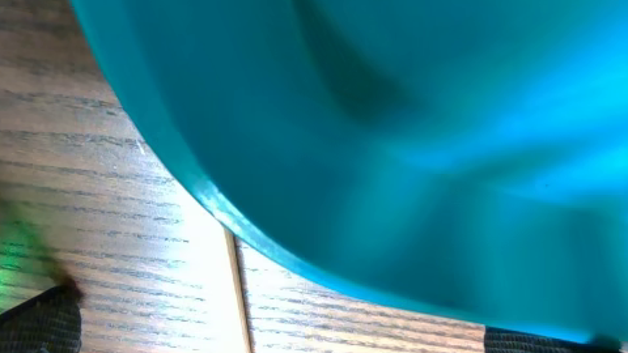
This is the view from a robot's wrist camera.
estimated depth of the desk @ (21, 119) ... 5.8 centimetres
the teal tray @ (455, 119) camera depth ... 5.9 centimetres
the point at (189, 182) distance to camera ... 4.2 centimetres
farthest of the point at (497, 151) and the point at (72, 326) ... the point at (72, 326)
